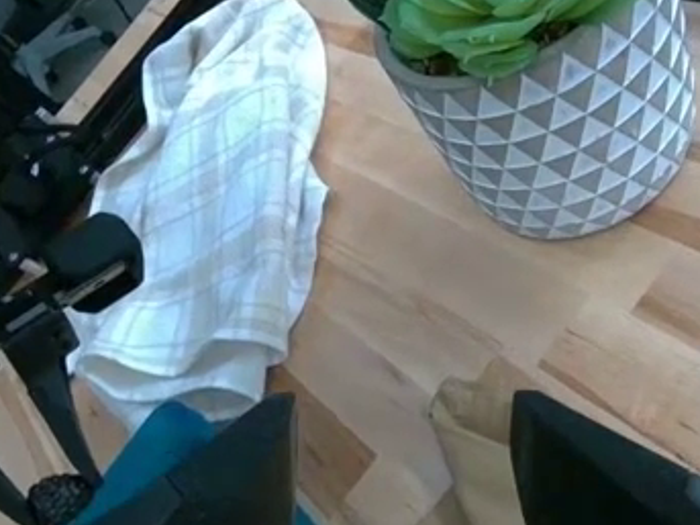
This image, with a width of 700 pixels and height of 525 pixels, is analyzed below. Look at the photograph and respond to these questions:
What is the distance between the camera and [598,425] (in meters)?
0.089

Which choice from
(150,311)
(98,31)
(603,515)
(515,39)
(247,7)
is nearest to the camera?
(603,515)

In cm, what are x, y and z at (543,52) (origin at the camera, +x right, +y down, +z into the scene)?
(7.4, -8.0, 25.8)

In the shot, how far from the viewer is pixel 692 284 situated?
1.027 ft

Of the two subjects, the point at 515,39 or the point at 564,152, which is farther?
the point at 564,152

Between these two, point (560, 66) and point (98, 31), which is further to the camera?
point (98, 31)

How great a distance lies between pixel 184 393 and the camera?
0.415 meters

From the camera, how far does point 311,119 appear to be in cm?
51.2

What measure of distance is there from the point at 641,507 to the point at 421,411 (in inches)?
11.52

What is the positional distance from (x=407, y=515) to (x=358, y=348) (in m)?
0.105

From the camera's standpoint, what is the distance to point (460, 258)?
39.0 cm

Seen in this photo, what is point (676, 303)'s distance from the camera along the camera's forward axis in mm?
312

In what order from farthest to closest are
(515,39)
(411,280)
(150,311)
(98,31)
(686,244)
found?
1. (98,31)
2. (150,311)
3. (411,280)
4. (686,244)
5. (515,39)

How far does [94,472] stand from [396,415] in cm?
15.6

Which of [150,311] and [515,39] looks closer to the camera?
[515,39]

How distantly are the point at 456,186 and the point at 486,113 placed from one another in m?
0.136

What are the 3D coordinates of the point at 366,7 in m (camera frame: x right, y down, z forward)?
(0.007, -0.112, 0.298)

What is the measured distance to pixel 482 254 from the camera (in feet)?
1.256

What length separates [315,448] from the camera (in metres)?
0.375

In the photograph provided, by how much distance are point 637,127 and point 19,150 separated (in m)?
0.570

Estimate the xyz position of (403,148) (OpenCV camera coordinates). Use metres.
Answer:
(0.036, -0.077, 0.459)

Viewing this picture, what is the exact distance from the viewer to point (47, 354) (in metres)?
0.297

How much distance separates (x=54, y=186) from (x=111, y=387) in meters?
0.290
